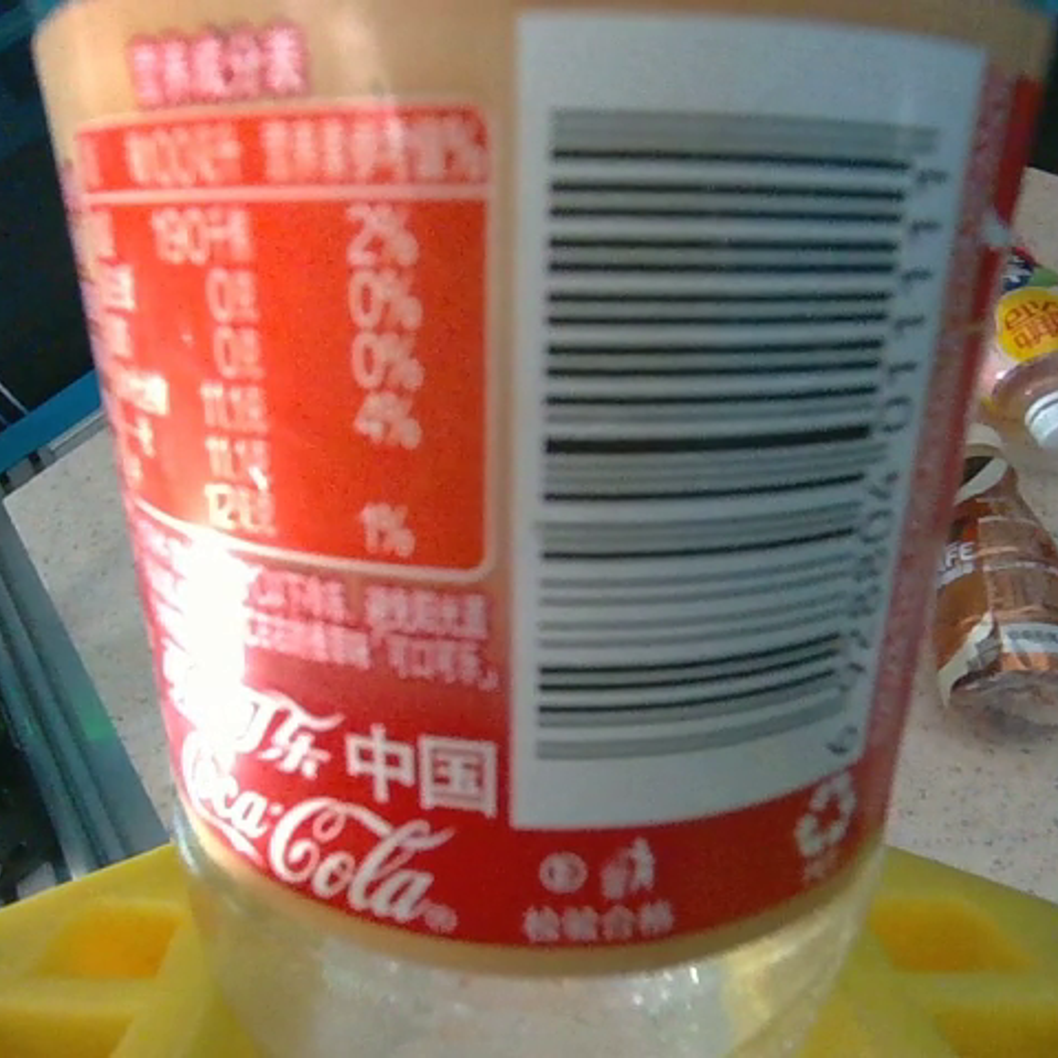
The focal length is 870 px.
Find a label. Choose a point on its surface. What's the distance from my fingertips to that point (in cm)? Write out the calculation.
Where the fingertips would meet: pixel (520, 858), depth ≈ 9.3 cm
Label: pixel (527, 486), depth ≈ 4.7 cm
Forward = object depth - fingertip depth = 4.7 - 9.3 = -4.6 cm
Right of the fingertips ≈ 0.0 cm
Down from the fingertips ≈ -3.7 cm
Straight-line distance = √(forward² + right² + down²) = √((-4.6)² + 0.0² + (-3.7)²) = 5.9 cm
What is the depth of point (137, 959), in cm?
6.9
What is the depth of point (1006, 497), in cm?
40.7
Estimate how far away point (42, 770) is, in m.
0.513
